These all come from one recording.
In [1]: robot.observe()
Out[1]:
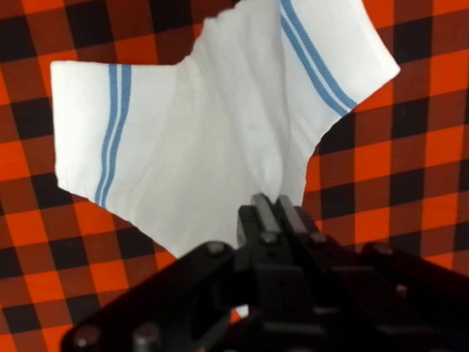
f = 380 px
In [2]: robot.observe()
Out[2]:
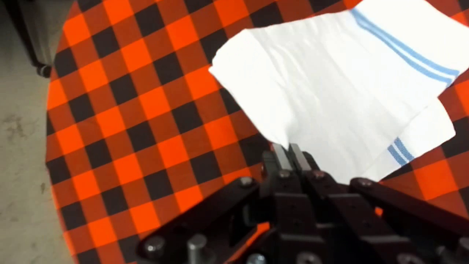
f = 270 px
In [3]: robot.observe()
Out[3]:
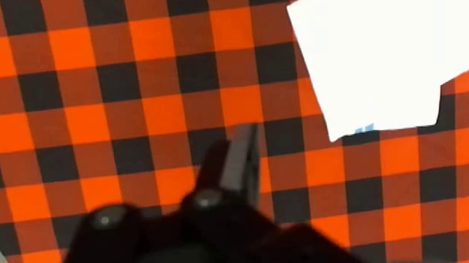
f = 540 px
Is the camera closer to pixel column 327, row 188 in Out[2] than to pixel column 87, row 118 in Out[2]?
Yes
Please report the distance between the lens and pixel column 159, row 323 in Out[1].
About 4 in
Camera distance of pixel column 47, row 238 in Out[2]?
About 56 in
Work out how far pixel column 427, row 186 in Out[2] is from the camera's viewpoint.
About 14 in
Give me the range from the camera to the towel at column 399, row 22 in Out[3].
About 21 in
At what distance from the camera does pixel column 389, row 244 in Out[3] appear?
About 24 in
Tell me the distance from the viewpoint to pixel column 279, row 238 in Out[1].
About 5 in
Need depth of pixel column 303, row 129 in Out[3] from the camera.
About 23 in
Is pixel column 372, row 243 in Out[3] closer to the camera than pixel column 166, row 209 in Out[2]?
No
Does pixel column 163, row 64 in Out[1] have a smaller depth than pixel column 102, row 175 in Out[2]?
Yes
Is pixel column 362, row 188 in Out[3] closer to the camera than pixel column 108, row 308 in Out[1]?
No
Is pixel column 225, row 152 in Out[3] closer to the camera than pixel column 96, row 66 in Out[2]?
Yes
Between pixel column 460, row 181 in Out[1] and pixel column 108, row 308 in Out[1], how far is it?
About 19 in
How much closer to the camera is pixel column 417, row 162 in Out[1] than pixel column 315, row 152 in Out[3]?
5 in
